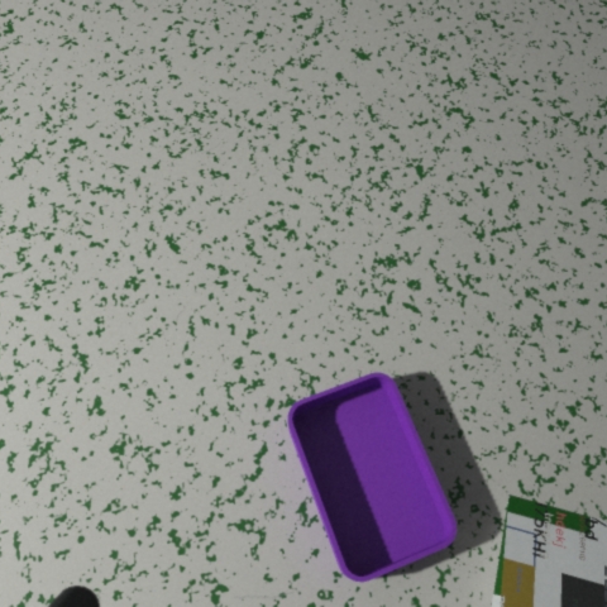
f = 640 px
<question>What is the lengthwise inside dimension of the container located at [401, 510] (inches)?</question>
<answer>Around 2.4 inches.</answer>
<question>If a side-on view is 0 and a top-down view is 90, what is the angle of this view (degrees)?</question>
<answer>Around 68°.</answer>
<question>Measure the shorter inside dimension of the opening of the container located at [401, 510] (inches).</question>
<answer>Around 1.5 inches.</answer>
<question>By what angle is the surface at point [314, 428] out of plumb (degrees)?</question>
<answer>Around 90°.</answer>
